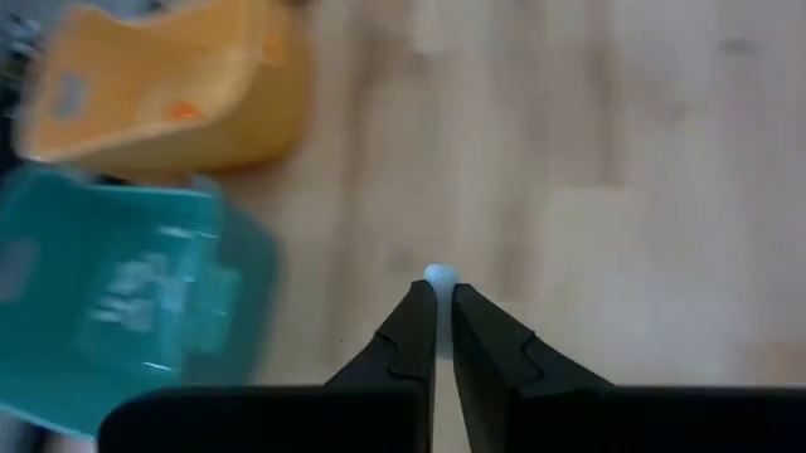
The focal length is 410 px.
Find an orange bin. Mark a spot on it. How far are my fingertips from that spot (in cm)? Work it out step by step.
Where the fingertips would meet: at (444, 301), depth: about 11.0 cm
Orange bin: at (169, 93), depth: about 37.5 cm
Forward = object depth - fingertip depth = 37.5 - 11.0 = 26.5 cm
Right of the fingertips: about -23.0 cm
Down from the fingertips: about -14.6 cm
Distance = sqrt(forward^2 + right^2 + down^2) = sqrt(26.5^2 + (-23.0)^2 + (-14.6)^2) = 38.0 cm
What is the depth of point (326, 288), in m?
0.27
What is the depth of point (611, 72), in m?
0.24
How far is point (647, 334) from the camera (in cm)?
20.1
